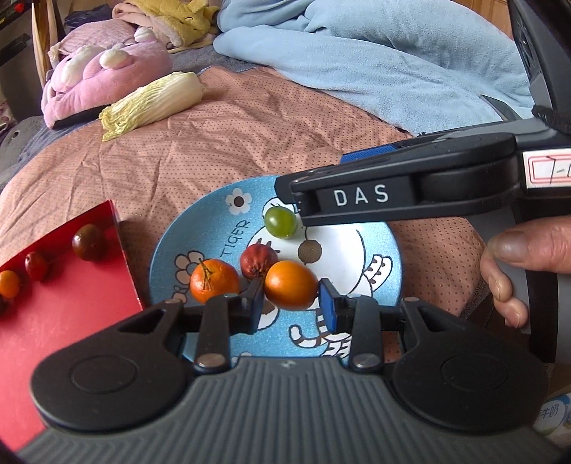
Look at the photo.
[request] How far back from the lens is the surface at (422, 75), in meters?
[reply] 0.368 m.
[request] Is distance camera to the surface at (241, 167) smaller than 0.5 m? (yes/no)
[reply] Yes.
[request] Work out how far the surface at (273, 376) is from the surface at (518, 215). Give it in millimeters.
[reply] 120 mm.
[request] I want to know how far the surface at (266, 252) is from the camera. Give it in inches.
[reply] 8.1 in.
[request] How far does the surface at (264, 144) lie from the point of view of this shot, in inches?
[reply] 13.6 in.
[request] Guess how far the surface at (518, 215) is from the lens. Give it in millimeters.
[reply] 88 mm.
